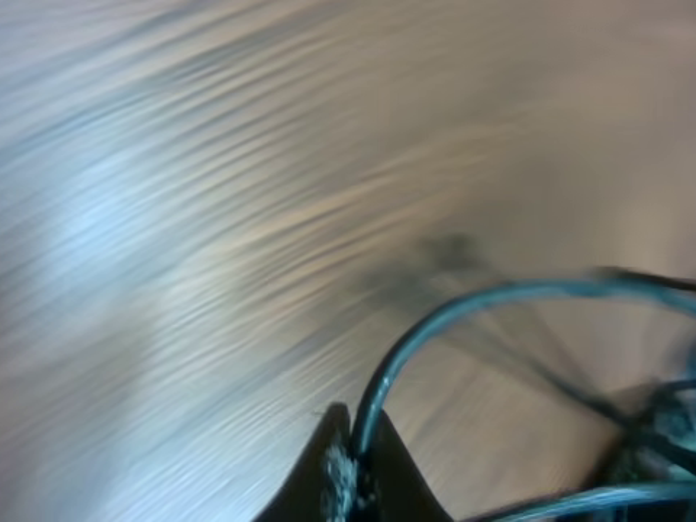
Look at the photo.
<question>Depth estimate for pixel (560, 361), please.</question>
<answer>43.8 cm</answer>
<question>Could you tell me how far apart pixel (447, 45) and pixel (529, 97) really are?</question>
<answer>10.6 cm</answer>
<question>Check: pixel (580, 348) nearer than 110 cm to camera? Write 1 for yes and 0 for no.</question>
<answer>1</answer>
